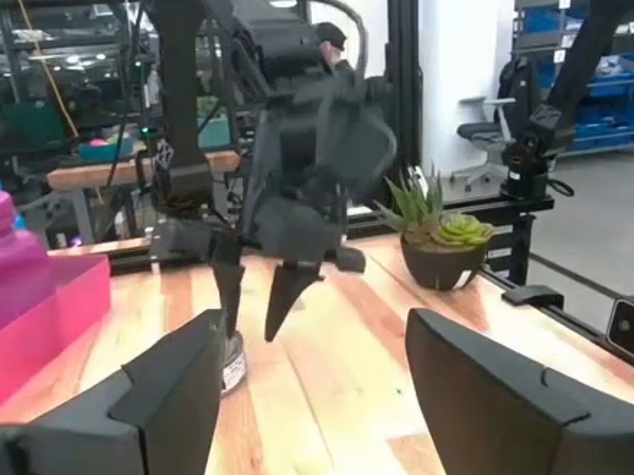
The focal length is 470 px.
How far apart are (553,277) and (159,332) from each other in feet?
8.140

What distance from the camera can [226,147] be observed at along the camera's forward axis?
6.706 ft

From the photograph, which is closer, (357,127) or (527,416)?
(527,416)

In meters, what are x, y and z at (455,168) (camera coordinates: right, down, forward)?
(1.097, -0.551, 3.841)

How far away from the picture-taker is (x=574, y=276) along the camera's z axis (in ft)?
8.317

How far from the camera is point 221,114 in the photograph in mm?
2095

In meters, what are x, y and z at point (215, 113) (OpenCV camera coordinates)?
(-0.458, -0.559, 2.090)

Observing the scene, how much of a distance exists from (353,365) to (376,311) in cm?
11.2

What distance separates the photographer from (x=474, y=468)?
0.080m

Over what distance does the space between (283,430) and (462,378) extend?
1.005ft

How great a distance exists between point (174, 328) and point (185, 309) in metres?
0.046

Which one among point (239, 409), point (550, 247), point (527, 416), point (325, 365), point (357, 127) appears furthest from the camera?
point (550, 247)

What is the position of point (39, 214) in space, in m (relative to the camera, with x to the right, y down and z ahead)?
(-2.156, -0.180, 3.465)

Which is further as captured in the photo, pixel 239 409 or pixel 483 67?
pixel 483 67

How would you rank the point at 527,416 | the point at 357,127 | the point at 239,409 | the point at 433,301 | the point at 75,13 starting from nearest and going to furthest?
1. the point at 527,416
2. the point at 357,127
3. the point at 239,409
4. the point at 433,301
5. the point at 75,13

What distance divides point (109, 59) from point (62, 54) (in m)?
0.343

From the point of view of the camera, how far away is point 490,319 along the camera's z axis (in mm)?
505

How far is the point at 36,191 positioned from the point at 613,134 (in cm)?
509.8

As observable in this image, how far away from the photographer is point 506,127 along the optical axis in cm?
384.3

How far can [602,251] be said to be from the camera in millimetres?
2812

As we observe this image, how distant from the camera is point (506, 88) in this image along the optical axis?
3850 millimetres

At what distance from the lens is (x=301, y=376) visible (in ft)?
1.389

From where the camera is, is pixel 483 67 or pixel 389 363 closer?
pixel 389 363
